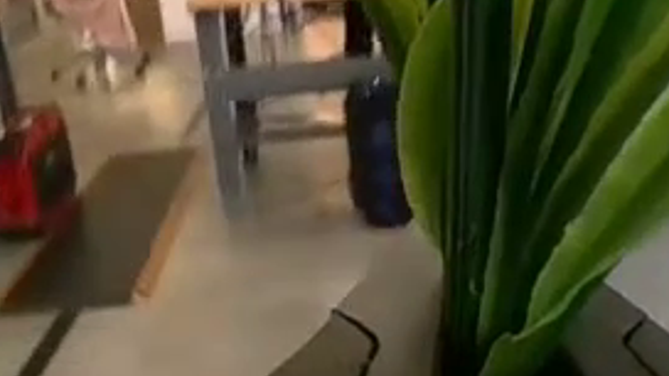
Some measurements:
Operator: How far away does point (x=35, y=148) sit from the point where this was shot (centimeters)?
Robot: 316.2 cm
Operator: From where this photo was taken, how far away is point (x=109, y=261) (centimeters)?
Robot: 288.3 cm
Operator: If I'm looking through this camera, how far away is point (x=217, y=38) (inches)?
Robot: 118.9 in
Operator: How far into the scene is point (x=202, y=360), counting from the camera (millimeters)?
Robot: 2238 mm
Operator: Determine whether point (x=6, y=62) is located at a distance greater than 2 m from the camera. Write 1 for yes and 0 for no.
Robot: 1
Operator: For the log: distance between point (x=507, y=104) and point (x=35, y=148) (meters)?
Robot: 3.295 m
